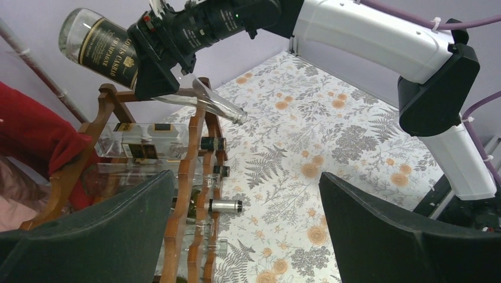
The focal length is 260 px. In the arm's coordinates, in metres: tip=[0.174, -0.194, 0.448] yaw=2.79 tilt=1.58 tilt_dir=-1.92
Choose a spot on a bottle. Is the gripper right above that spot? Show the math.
Bottle: pixel (96, 45)
Spot straight below the gripper: below the image
Offset right in the image ≈ -0.224 m
Offset up in the image ≈ 0.257 m
Image right, in the arm's axes = (cos(yaw), sin(yaw)) = (cos(2.79), sin(2.79)) = (-0.939, 0.344)
Image up, in the arm's axes = (-sin(yaw), cos(yaw)) = (-0.344, -0.939)
Move = offset right × image right + offset up × image up = -0.224 × (-0.939, 0.344) + 0.257 × (-0.344, -0.939) = (0.122, -0.318) m
Goal = tip + move = (0.174, -0.194) + (0.122, -0.318) = (0.296, -0.512) m
Distance to move = √(0.122² + (-0.318)²) = 0.341 m
Lined up (within 0.02 m)? 0.341 ≥ 0.02, so no
